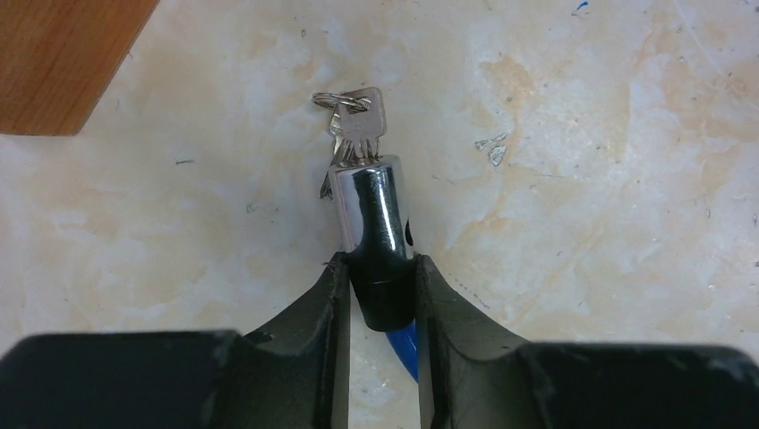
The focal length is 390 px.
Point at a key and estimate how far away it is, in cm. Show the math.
Position in the image: (362, 124)
Edges: (341, 128), (385, 120)
Size in the image = √((385 − 341)² + (128 − 120)²) = 45 px
Actual size ≈ 1.5 cm
Distance = focal length × actual size / size in the image = 390 × 1.5 / 45 = 13.0 cm
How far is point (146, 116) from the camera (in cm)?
14.7
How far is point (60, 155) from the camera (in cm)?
15.0
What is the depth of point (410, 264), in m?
0.13
